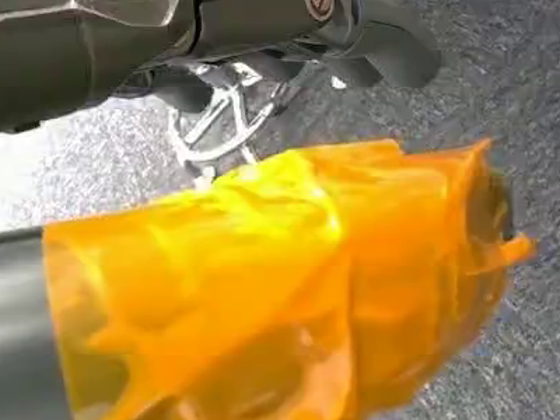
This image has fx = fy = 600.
### Order the point at (536, 303) and the point at (522, 48) by distance to the camera: which is closest?
The closer one is the point at (536, 303).

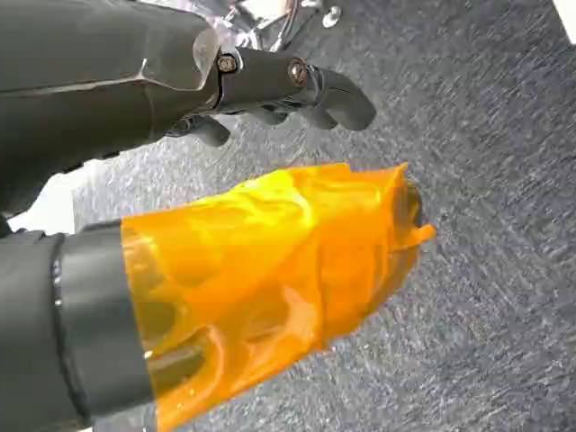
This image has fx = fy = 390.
### Order the point at (536, 413) and the point at (387, 125) by distance to the camera: which is closest?
The closer one is the point at (536, 413).

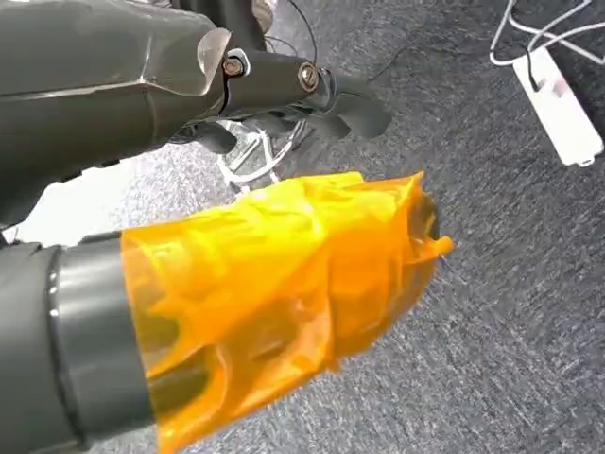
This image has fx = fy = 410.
### Order the point at (584, 218) and the point at (444, 209) by distance to the camera: which is closest?
The closer one is the point at (584, 218).

